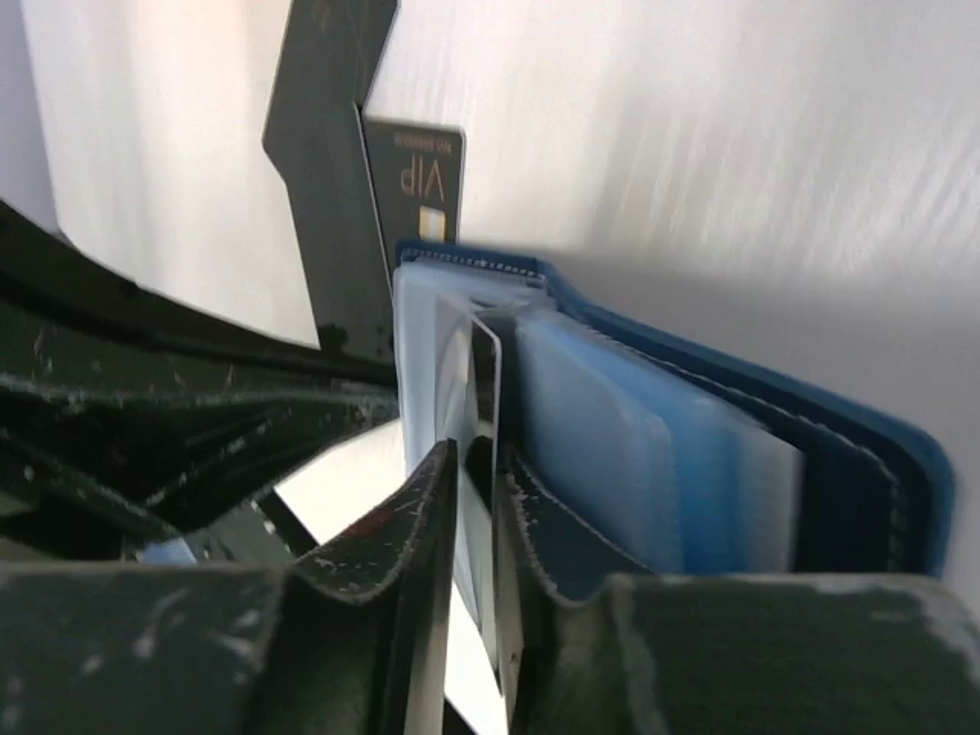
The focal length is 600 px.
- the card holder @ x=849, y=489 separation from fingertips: 0.081 m
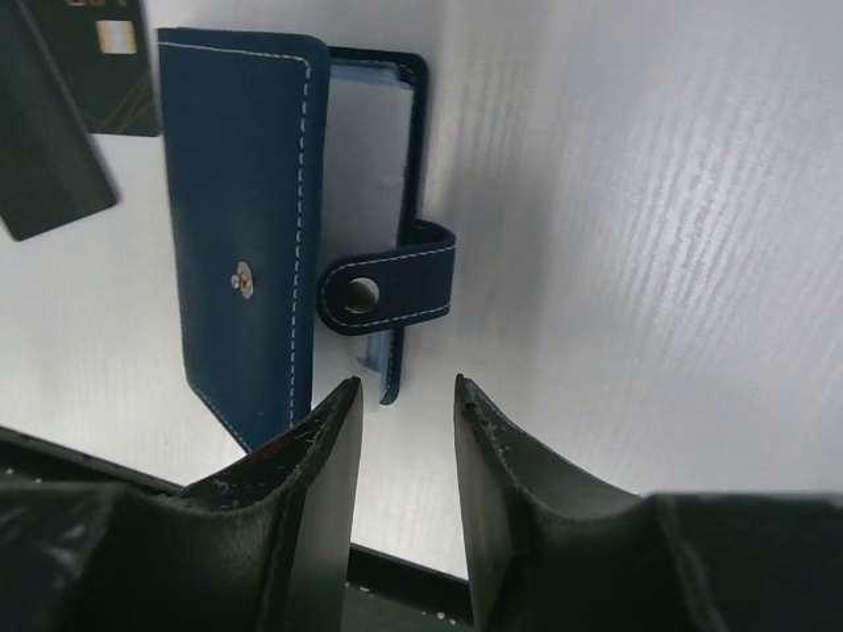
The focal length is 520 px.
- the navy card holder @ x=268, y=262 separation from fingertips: 0.057 m
